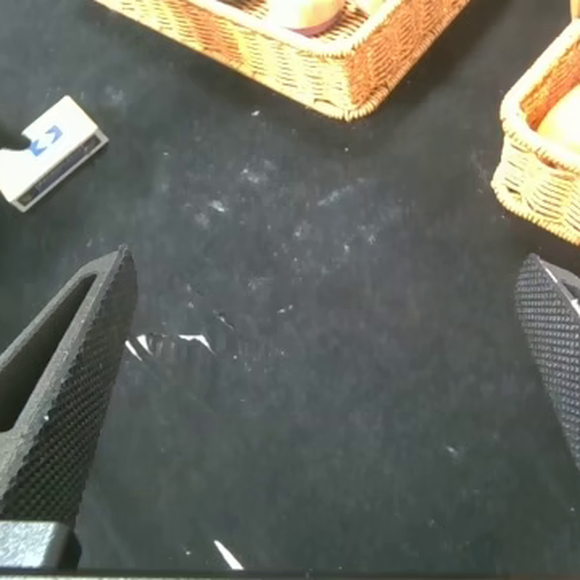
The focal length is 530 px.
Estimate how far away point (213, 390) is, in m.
0.33
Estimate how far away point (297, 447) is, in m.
0.30
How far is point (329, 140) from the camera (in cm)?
39.2
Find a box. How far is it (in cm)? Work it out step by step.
Location: (47, 152)
Opposite edges: (0, 190), (89, 116)
Apparent size = √((89 − 0)² + (190 − 116)²) = 116 px
Physical size ≈ 9.9 cm
Distance from the camera = focal length × physical size / apparent size = 530 × 9.9 / 116 = 45.2 cm
